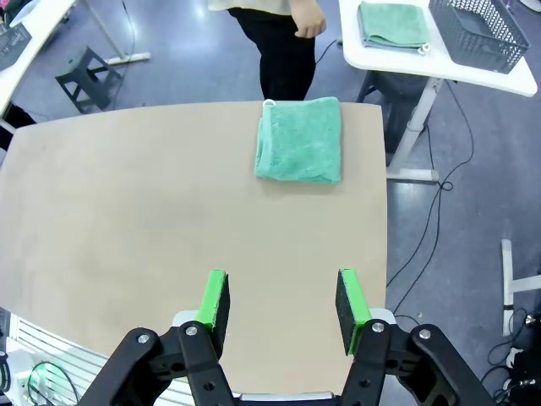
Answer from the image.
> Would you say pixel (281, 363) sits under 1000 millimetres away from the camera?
Yes.
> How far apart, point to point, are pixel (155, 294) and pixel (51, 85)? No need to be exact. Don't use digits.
Two thousand seven hundred forty-two millimetres.
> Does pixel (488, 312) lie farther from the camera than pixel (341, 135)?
Yes.
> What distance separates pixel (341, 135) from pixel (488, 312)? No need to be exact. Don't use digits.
One thousand two hundred fifty-five millimetres.
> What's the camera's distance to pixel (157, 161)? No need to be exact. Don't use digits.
Six hundred fifty-four millimetres.
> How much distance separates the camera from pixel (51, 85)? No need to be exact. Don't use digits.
Two thousand one hundred thirty-nine millimetres.
